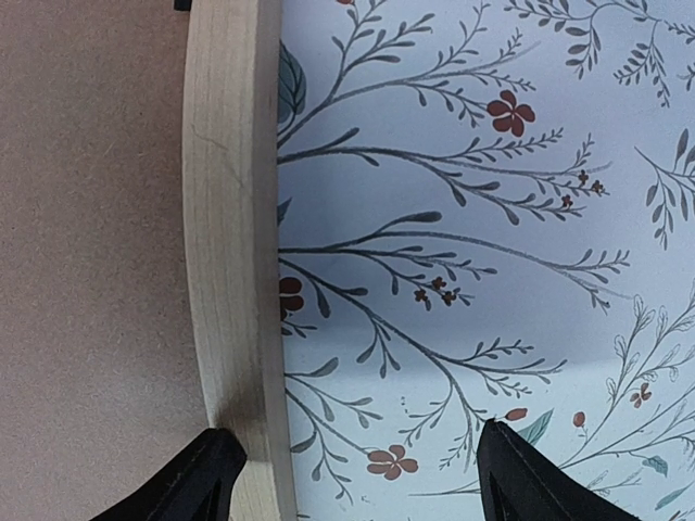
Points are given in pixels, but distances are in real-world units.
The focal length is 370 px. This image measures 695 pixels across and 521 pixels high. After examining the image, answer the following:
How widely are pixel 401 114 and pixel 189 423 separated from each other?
0.373 feet

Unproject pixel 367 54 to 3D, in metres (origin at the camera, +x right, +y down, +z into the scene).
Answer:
(0.005, -0.060, 0.097)

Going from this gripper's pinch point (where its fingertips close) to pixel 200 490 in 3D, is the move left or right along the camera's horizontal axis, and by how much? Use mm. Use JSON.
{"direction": "left", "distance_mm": 37}

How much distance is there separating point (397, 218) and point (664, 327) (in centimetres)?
11.9

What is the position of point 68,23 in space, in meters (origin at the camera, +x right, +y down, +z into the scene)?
(-0.089, -0.075, 0.077)

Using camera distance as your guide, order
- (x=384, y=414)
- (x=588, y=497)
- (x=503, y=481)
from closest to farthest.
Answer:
1. (x=588, y=497)
2. (x=503, y=481)
3. (x=384, y=414)

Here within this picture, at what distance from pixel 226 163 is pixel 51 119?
0.220 ft

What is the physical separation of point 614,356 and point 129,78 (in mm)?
185

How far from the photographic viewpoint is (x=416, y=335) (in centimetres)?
11.3

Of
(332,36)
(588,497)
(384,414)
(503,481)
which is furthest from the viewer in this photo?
(384,414)

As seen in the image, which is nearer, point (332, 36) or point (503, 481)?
point (503, 481)

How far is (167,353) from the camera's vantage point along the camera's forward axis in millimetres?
96

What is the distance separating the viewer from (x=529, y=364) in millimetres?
114

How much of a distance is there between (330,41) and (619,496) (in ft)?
0.78

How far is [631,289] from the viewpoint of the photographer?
0.11 meters

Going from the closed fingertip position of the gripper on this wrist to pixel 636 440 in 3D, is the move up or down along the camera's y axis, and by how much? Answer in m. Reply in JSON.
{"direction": "down", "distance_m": 0.031}

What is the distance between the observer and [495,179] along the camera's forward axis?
0.10 metres

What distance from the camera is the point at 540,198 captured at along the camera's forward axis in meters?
0.10

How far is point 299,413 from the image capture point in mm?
120

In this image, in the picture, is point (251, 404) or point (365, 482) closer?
point (251, 404)

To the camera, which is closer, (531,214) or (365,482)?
(531,214)

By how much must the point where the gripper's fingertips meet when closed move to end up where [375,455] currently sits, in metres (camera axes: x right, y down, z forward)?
(0.008, 0.020, 0.029)

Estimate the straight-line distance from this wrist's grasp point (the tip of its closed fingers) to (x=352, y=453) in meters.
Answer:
0.04

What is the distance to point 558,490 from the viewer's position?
5.6 centimetres

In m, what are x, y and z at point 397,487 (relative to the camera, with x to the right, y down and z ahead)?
(0.019, 0.090, 0.126)

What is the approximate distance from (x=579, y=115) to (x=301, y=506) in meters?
0.18

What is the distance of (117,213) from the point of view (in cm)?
8.8
